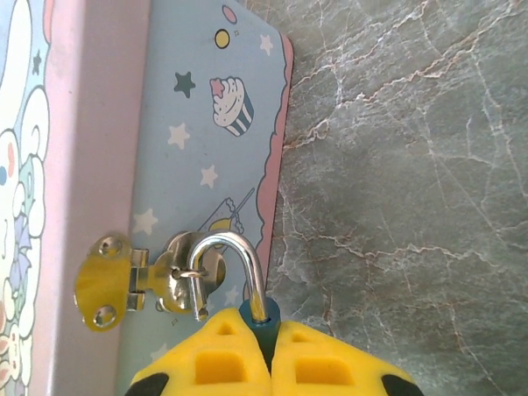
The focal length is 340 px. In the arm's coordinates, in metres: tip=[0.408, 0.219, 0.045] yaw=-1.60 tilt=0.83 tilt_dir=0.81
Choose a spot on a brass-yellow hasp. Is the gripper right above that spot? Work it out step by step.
Brass-yellow hasp: at (105, 293)
Where the gripper would land: (327, 316)
Offset right in the image ≈ -0.019 m
Offset up in the image ≈ 0.015 m
Image right, in the arm's axes = (cos(yaw), sin(yaw)) = (cos(-1.60), sin(-1.60)) = (-0.029, -1.000)
Image up, in the arm's axes = (-sin(yaw), cos(yaw)) = (1.000, -0.029)
Move = offset right × image right + offset up × image up = -0.019 × (-0.029, -1.000) + 0.015 × (1.000, -0.029) = (0.016, 0.019) m
Goal = tip + move = (0.408, 0.219) + (0.016, 0.019) = (0.424, 0.238) m
Length of the move = √(0.016² + 0.019²) = 0.025 m
Lined up (within 0.02 m)? 0.025 ≥ 0.02, so no
